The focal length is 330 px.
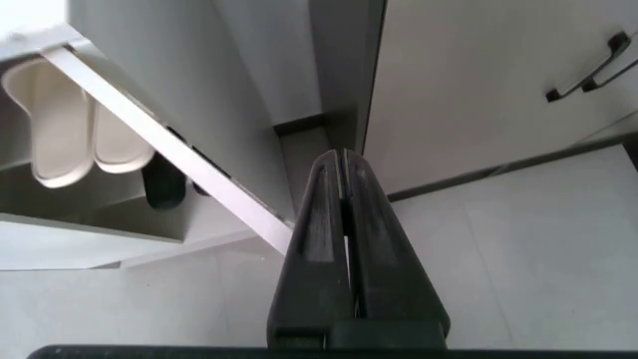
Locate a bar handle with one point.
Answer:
[619, 44]

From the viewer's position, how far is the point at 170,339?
1.069 meters

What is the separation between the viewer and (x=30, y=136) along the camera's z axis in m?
0.444

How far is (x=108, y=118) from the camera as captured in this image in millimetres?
415

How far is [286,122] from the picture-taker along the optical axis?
108.4 centimetres
